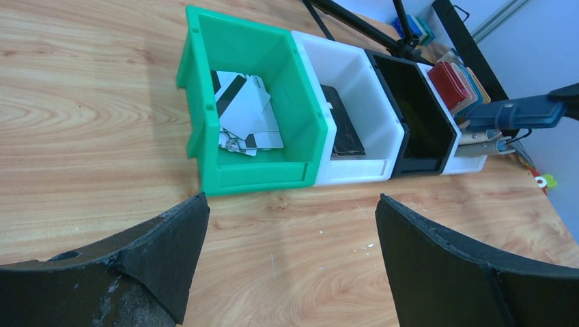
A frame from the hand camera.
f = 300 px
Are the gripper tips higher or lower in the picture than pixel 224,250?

higher

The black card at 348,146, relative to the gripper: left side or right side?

right

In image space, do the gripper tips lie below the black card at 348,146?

yes

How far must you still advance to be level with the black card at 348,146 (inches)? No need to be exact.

7 inches

